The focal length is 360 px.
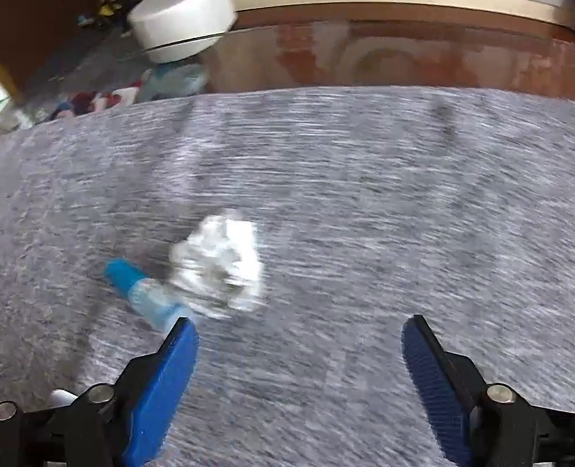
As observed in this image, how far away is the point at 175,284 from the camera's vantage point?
0.15 m

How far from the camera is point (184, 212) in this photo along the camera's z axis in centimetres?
20.3

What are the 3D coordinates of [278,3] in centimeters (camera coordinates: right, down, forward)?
(-3.9, -88.1, 117.4)

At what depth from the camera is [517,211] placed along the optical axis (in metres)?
0.16

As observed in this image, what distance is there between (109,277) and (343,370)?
0.424ft

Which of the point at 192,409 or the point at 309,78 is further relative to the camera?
the point at 309,78

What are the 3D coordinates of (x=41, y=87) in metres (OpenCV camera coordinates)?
(-1.302, -0.767, 1.445)

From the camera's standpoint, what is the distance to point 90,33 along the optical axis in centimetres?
165.6

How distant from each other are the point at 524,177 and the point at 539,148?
3.0cm

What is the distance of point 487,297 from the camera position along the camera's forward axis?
0.14 metres

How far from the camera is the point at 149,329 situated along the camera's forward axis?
0.17m

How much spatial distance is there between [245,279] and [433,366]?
0.08 m

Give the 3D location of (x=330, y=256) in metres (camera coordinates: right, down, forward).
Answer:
(0.020, 0.011, 0.169)

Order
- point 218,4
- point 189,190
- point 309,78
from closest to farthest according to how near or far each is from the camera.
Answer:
1. point 189,190
2. point 309,78
3. point 218,4

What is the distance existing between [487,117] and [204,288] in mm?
192

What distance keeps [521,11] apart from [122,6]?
1.94 metres

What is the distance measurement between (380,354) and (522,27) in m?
1.31

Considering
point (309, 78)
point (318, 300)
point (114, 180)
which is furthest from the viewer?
point (309, 78)

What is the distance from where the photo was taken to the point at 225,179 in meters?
0.21

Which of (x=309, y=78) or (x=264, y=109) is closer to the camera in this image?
(x=264, y=109)

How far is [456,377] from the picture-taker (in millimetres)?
76

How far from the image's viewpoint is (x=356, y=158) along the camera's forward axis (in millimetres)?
197

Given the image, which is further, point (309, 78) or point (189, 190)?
point (309, 78)
